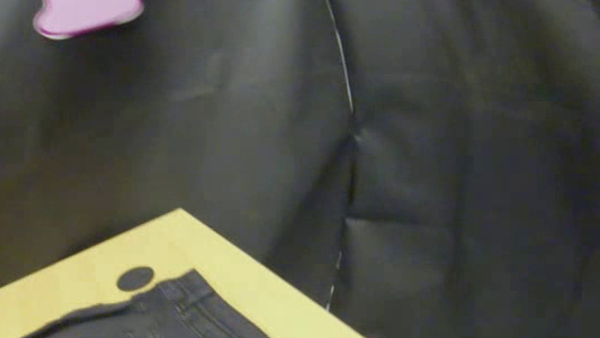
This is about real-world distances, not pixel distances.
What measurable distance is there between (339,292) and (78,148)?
71.9 cm

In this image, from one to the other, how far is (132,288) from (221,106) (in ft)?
1.198

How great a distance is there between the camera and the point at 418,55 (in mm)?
634

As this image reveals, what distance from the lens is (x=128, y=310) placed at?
1.109 ft

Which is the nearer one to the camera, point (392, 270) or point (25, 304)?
point (25, 304)

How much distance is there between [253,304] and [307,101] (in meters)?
0.438

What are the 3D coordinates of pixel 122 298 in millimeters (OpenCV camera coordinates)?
(-214, 180, 377)

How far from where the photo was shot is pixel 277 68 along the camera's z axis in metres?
0.631

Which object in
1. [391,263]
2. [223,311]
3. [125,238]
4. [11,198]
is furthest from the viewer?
[391,263]

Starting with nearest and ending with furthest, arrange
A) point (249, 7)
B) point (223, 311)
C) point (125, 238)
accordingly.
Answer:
point (223, 311) < point (125, 238) < point (249, 7)

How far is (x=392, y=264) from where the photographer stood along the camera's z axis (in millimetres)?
800

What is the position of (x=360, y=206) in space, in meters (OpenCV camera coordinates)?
(0.136, 0.086, 0.792)

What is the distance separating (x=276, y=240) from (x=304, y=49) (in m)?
0.414

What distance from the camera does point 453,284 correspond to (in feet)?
2.423

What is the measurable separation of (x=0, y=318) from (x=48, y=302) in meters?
0.084

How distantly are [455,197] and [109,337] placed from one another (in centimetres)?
67.3

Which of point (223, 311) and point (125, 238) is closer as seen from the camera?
point (223, 311)

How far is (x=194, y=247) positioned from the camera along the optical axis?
0.488 meters

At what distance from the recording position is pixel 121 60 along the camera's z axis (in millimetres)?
469

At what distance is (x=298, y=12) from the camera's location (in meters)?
0.637

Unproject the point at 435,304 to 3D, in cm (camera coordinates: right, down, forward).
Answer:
(35.0, 32.3, 77.1)

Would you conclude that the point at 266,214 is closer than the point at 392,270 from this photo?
Yes

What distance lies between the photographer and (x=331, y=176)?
734mm
